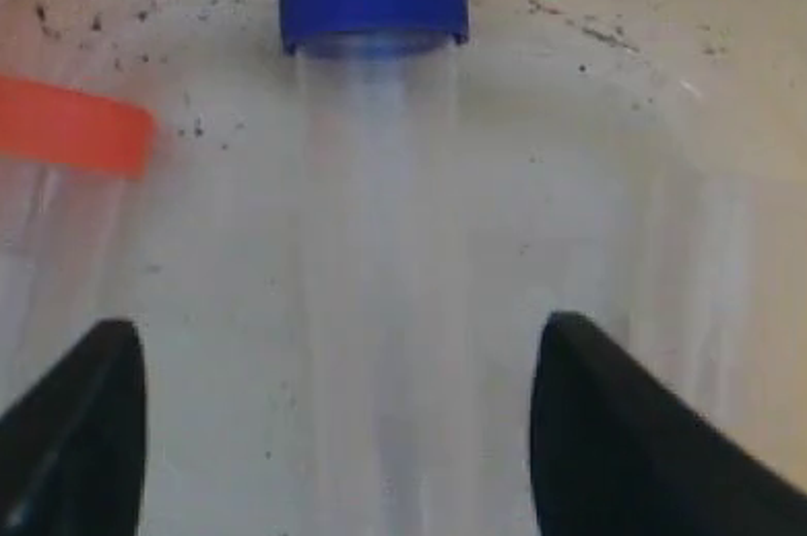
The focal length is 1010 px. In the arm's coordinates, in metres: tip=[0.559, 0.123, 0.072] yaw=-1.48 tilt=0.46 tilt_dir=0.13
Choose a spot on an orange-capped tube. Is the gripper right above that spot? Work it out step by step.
Orange-capped tube: at (27, 205)
Going straight down, the gripper lands at: (340, 330)
Error right in the picture ≈ -0.057 m
Error up in the picture ≈ 0.021 m
Picture right, in the arm's axes = (cos(yaw), sin(yaw)) = (cos(-1.48), sin(-1.48)) = (0.091, -0.996)
Picture up, in the arm's axes = (-sin(yaw), cos(yaw)) = (0.996, 0.091)
Move = error right × picture right + error up × picture up = -0.057 × (0.091, -0.996) + 0.021 × (0.996, 0.091) = (0.016, 0.059) m
Goal = tip + move = (0.559, 0.123) + (0.016, 0.059) = (0.575, 0.182) m
Length of the move = √(0.016² + 0.059²) = 0.061 m
Lined up (within 0.02 m)? 0.061 ≥ 0.02, so no
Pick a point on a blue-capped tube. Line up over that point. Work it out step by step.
Blue-capped tube: at (378, 205)
Going straight down, the gripper lands at: (340, 330)
Error right in the picture ≈ 0.007 m
Error up in the picture ≈ 0.022 m
Picture right, in the arm's axes = (cos(yaw), sin(yaw)) = (cos(-1.48), sin(-1.48)) = (0.091, -0.996)
Picture up, in the arm's axes = (-sin(yaw), cos(yaw)) = (0.996, 0.091)
Move = error right × picture right + error up × picture up = 0.007 × (0.091, -0.996) + 0.022 × (0.996, 0.091) = (0.023, -0.005) m
Goal = tip + move = (0.559, 0.123) + (0.023, -0.005) = (0.582, 0.118) m
Length of the move = √(0.023² + (-0.005)²) = 0.024 m
Lined up to begin with (within 0.02 m)? 0.024 ≥ 0.02, so no
